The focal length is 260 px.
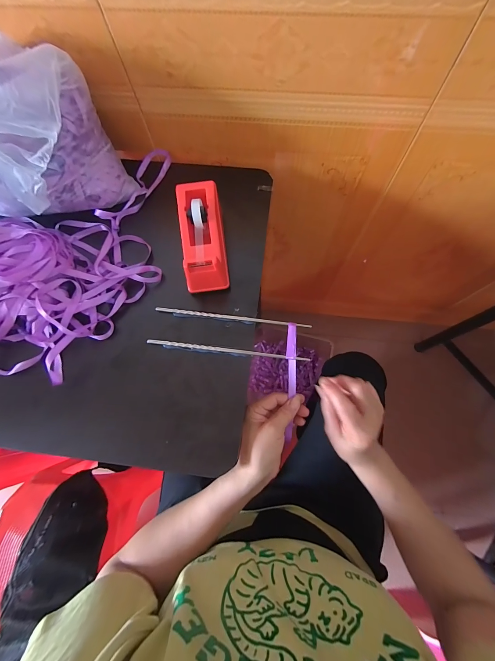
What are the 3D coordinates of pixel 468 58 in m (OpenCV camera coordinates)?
(0.285, -0.350, 0.307)

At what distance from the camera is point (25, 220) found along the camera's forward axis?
1.495 feet

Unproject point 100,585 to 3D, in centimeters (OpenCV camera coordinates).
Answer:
(-15.4, 26.7, 30.0)

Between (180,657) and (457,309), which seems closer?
(180,657)

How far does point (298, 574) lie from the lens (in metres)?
0.29

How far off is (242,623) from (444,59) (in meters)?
0.66

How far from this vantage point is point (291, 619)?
24.1cm

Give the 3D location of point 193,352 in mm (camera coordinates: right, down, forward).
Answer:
(-73, 28, 366)

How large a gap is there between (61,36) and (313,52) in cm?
34.3

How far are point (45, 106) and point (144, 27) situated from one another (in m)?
0.16

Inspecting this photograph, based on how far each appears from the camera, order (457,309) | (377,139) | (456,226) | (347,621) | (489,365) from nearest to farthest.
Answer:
1. (347,621)
2. (377,139)
3. (456,226)
4. (457,309)
5. (489,365)

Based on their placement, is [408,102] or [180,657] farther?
[408,102]

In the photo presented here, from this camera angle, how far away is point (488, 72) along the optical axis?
318 millimetres

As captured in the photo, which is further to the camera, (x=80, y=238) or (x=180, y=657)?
(x=80, y=238)

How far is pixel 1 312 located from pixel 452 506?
4.861 feet

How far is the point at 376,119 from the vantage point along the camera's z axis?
1.278ft

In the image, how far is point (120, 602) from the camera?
0.893ft

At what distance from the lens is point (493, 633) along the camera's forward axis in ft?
0.94

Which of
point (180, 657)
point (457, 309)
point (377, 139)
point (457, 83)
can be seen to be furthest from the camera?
point (457, 309)

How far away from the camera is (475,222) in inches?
21.49

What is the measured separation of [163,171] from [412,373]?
3.956ft

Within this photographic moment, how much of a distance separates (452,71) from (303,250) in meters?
0.45

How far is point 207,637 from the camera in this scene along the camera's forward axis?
0.22 meters
